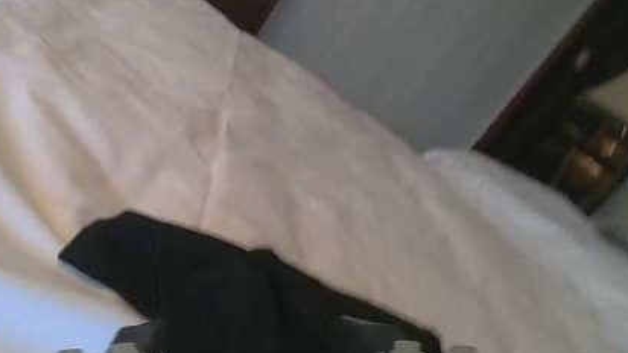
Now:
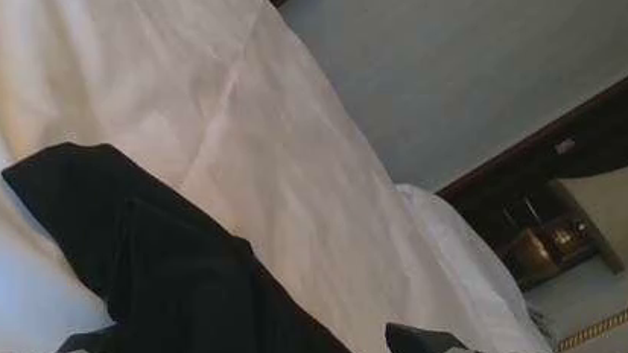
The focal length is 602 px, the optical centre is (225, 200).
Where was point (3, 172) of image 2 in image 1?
[60, 255]
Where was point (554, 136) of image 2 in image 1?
[568, 53]
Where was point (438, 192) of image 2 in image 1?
[476, 143]
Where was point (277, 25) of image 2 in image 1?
[257, 50]
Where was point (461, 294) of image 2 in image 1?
[515, 234]
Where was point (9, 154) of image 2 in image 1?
[59, 240]
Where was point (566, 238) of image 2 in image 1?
[612, 147]
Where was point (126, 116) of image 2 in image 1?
[140, 181]
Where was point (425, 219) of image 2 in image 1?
[459, 177]
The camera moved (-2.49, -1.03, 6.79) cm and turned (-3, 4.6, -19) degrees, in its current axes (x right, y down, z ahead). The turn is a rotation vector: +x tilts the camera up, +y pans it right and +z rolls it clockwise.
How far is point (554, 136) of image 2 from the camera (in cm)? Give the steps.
Same point in image 1: (568, 53)
Lens distortion: small
Corrected for the turn = (568, 53) rotated by (3, -4.6, 19) degrees = (543, 135)
Shift in x = 543 - 554 = -11 px
Pixels from centre = 543 - 225 = 318 px
Depth = (focal length * move right - pixels from centre * move ahead) / shift = (602 * (-2.49) - 318 * 6.79) / (-11) = (-1498.98 - 2159.22) / (-11) = -3658.2 / (-11) = 332.6 cm
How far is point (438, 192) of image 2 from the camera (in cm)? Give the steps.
Same point in image 1: (476, 143)
Lens distortion: small
Corrected for the turn = (476, 143) rotated by (3, -4.6, 19) degrees = (432, 189)
Shift in x = 432 - 438 = -6 px, too small to triangulate
Estimated depth: about 367.5 cm
